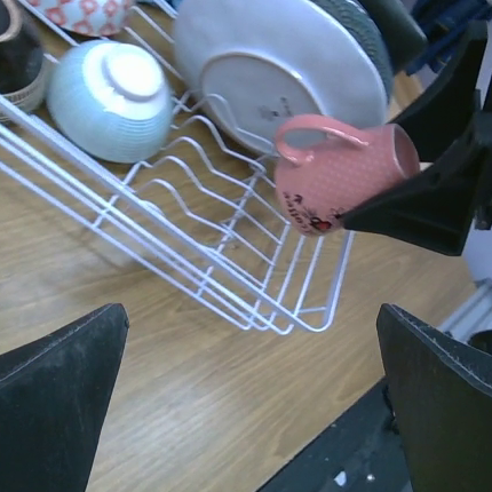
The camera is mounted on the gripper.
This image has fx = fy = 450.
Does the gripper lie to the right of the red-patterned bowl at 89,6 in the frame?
Yes.
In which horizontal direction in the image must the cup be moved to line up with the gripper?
Left.
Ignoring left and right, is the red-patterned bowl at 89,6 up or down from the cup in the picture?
Up.
